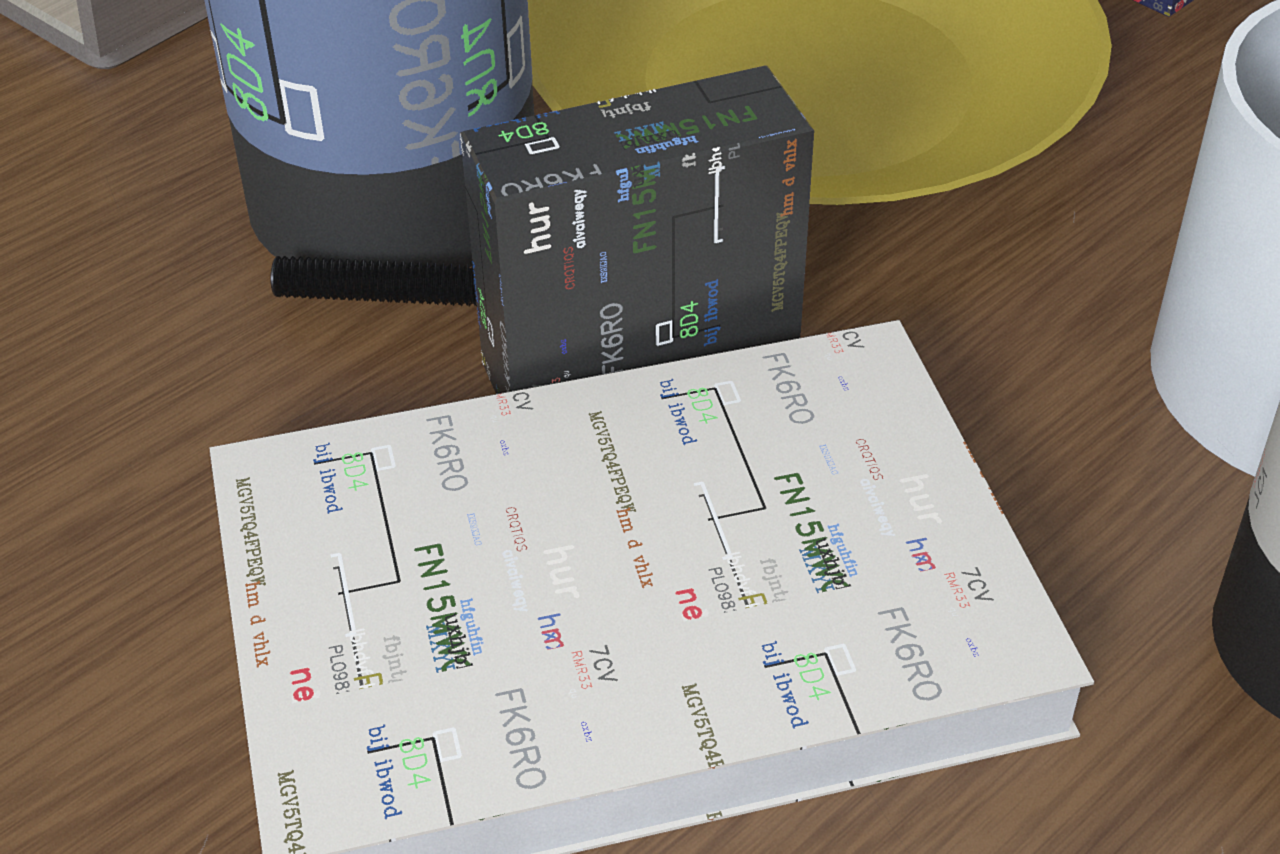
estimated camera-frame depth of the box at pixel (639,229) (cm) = 45
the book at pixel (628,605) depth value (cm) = 42
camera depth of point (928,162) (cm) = 56
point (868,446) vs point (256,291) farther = point (256,291)
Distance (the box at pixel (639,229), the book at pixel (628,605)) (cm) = 9
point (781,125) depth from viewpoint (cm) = 45
